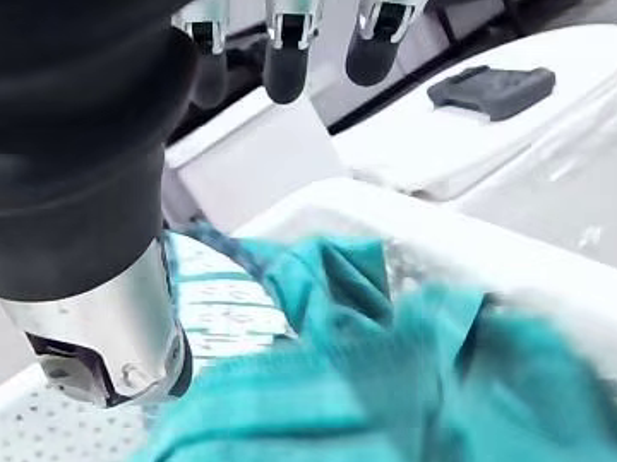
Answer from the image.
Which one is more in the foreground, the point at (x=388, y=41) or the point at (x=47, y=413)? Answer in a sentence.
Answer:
The point at (x=388, y=41) is nearer the lens.
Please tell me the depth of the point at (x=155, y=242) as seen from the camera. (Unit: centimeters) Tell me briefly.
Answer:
About 13.6 cm.
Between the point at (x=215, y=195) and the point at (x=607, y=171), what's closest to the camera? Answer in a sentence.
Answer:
The point at (x=215, y=195) is the nearer one.
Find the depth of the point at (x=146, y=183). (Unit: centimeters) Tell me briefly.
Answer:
Depth: 11.7 cm.
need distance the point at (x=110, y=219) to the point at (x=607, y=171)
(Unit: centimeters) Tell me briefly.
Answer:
Close to 77.6 cm.
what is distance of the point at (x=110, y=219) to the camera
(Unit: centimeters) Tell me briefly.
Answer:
Roughly 11.5 cm.
